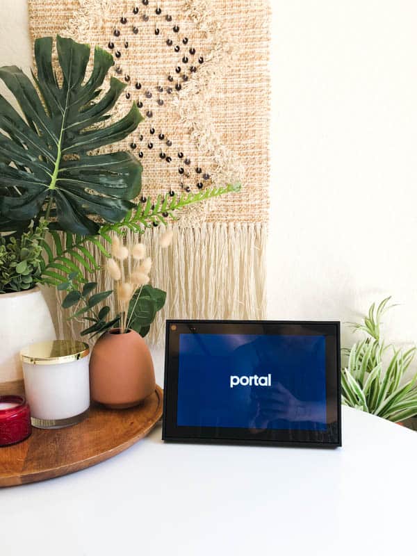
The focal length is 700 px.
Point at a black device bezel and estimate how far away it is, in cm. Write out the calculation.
Location: (242, 432)
Edges: (165, 385), (340, 386)
Apparent size = √((340 - 165)² + (386 - 385)²) = 175 px
Real size ≈ 24.4 cm
Distance from the camera = focal length · real size / apparent size = 700 · 24.4 / 175 = 97.6 cm
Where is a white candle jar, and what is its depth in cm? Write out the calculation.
Location: (56, 382)
Edges: (55, 340), (58, 428)
Apparent size = √((58 - 55)² + (428 - 340)²) = 88 px
Real size ≈ 12.2 cm
Distance from the camera = focal length · real size / apparent size = 700 · 12.2 / 88 = 97.0 cm
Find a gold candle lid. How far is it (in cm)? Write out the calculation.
Location: (54, 352)
Edges: (20, 355), (89, 349)
Apparent size = √((89 - 20)² + (355 - 349)²) = 69 px
Real size ≈ 9.6 cm
Distance from the camera = focal length · real size / apparent size = 700 · 9.6 / 69 = 97.4 cm
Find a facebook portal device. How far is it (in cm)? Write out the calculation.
Location: (253, 383)
Edges: (165, 380), (339, 386)
Apparent size = √((339 - 165)² + (386 - 380)²) = 174 px
Real size ≈ 24.3 cm
Distance from the camera = focal length · real size / apparent size = 700 · 24.3 / 174 = 97.8 cm
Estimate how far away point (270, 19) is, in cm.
120.0
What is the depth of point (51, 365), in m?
0.951
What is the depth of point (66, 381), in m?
0.964
